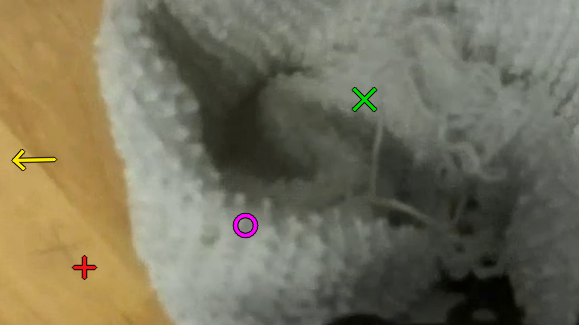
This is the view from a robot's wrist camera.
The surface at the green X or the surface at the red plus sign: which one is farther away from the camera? The surface at the red plus sign.
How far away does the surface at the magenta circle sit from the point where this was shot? About 13.8 centimeters.
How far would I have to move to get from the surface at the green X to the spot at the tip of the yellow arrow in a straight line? About 13.2 centimeters.
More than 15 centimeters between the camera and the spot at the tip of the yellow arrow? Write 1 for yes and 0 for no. 1
